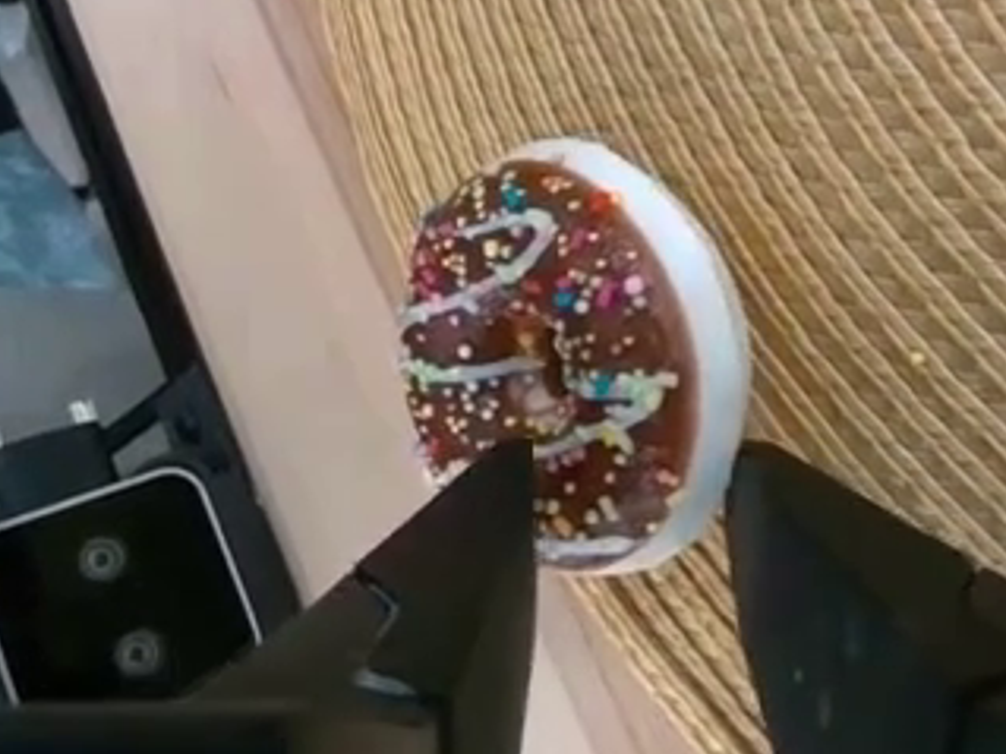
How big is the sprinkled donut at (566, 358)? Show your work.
Physical size ~ 4.7 cm
Edges: (560, 140), (589, 574)
Size in pixels = sqrt((589 - 560)**2 + (574 - 140)**2) = 435 px
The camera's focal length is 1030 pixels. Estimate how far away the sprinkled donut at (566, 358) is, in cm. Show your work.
Distance from the camera = focal length * physical size / size in pixels = 1030 * 4.7 / 435 = 11.1 cm
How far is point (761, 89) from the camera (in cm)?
10.7
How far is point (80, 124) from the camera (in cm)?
23.0
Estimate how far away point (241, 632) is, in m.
0.191
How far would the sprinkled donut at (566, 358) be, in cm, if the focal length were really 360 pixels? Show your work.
Distance from the camera = focal length * physical size / size in pixels = 360 * 4.7 / 435 = 3.9 cm
